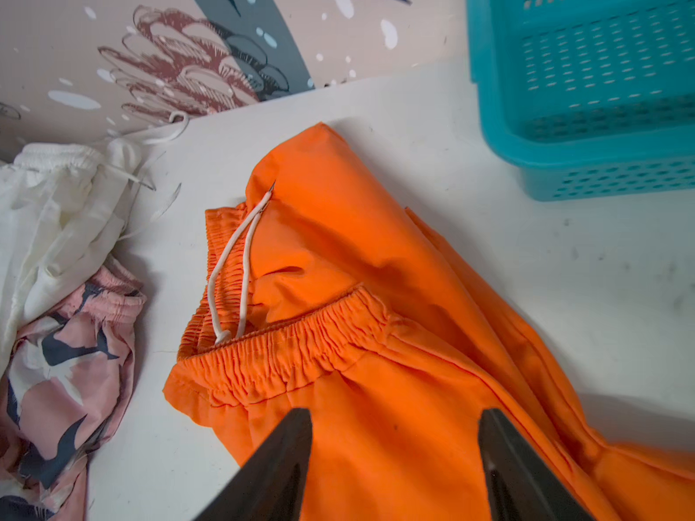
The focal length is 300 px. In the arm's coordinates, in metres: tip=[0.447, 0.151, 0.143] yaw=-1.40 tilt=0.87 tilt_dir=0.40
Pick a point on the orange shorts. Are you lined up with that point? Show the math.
Orange shorts: at (380, 231)
Going straight down, the gripper lands at: (434, 404)
Error right in the picture ≈ -0.036 m
Error up in the picture ≈ 0.113 m
Picture right, in the arm's axes = (cos(yaw), sin(yaw)) = (cos(-1.40), sin(-1.40)) = (0.170, -0.985)
Picture up, in the arm's axes = (-sin(yaw), cos(yaw)) = (0.985, 0.170)
Move = error right × picture right + error up × picture up = -0.036 × (0.170, -0.985) + 0.113 × (0.985, 0.170) = (0.105, 0.055) m
New position = tip + move = (0.447, 0.151) + (0.105, 0.055) = (0.552, 0.206) m
Length of the move = √(0.105² + 0.055²) = 0.119 m
Lined up (within 0.02 m)? 0.119 ≥ 0.02, so no
